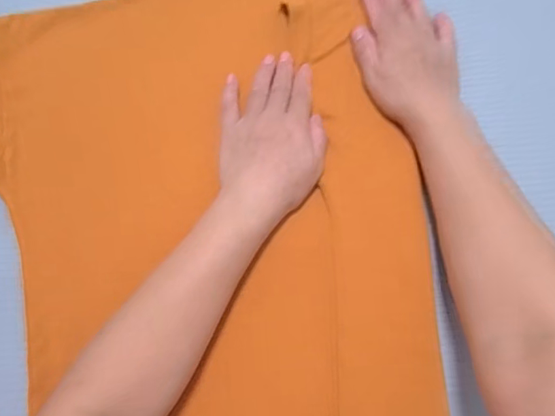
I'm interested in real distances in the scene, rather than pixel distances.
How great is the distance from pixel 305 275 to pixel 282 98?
0.161 metres

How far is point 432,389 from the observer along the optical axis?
1.170ft

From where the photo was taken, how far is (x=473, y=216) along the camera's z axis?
362 mm

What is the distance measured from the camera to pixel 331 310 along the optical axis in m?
0.366

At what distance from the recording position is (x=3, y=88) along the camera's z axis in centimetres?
41.3

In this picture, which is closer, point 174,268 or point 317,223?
point 174,268

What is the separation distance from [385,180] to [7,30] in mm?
365

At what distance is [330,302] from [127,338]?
0.160 m

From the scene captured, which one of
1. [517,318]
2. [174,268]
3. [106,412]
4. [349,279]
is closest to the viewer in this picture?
[106,412]

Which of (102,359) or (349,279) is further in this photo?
(349,279)

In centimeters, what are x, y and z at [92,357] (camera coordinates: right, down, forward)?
(-12.6, 10.2, 29.6)

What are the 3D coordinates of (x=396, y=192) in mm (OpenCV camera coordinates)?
(101, -10, 410)

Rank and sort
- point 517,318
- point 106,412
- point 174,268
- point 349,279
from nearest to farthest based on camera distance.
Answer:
point 106,412
point 517,318
point 174,268
point 349,279

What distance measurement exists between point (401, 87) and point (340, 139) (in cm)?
6.7

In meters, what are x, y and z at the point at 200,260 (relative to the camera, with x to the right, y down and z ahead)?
(-0.058, 0.041, 0.347)

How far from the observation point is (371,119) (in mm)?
441

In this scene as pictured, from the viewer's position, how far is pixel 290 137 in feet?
1.300

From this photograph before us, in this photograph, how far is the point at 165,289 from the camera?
33.4 cm

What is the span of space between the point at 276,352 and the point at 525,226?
20.2cm

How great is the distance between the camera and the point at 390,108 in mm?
438

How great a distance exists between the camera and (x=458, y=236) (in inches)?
14.38

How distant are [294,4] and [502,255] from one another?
293 millimetres
